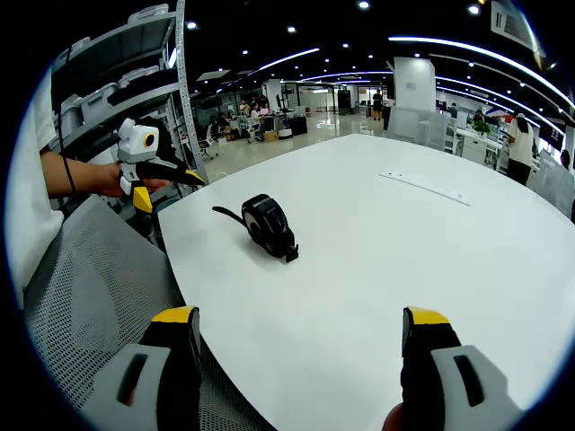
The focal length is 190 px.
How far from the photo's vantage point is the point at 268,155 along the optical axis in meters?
3.428

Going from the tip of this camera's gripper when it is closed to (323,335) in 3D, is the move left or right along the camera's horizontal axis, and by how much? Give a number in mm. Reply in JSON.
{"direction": "right", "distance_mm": 28}

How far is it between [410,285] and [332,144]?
81.2 centimetres

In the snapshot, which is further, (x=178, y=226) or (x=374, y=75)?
(x=374, y=75)

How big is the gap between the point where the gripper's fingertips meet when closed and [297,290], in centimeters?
12.7

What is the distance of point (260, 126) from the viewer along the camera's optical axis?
463.6 cm

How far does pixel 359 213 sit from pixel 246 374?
0.345 meters

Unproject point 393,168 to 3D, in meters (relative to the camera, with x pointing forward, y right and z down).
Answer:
(0.572, 0.330, -0.179)

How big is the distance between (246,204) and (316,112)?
6.126 meters

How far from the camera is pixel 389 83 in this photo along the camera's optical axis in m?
4.270

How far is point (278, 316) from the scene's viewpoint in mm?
217

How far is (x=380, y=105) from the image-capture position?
189.57 inches

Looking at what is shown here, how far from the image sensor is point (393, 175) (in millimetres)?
519

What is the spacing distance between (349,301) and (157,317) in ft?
0.702

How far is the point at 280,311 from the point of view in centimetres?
22.4

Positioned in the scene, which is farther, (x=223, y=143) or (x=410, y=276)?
(x=223, y=143)

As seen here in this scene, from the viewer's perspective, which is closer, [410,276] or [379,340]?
[379,340]

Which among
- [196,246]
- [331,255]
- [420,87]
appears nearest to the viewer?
[331,255]

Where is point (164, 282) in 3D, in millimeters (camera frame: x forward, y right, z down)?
(268, -231, 109)

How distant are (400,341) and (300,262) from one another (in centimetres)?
18.5

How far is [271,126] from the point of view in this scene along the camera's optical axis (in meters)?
4.598

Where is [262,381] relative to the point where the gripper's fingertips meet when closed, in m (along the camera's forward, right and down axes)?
(0.022, -0.039, 0.109)

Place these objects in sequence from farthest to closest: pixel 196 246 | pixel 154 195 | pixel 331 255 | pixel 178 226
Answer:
1. pixel 154 195
2. pixel 178 226
3. pixel 196 246
4. pixel 331 255

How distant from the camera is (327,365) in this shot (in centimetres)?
15.9

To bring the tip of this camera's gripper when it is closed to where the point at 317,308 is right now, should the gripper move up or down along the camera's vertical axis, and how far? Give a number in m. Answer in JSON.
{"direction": "down", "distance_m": 0.048}

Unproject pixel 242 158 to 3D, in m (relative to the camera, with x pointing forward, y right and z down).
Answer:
(3.572, -1.068, -1.248)

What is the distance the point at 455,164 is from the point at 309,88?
248.21 inches
